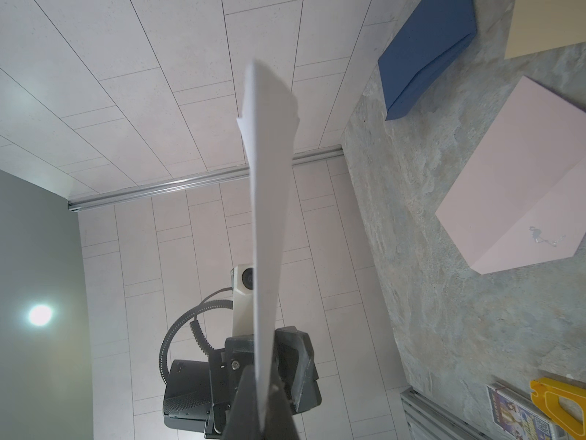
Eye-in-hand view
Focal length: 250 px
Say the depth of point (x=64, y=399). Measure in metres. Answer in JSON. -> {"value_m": 0.575}
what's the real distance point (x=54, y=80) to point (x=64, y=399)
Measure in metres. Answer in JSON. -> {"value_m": 0.751}
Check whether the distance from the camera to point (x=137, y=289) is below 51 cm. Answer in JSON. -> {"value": false}
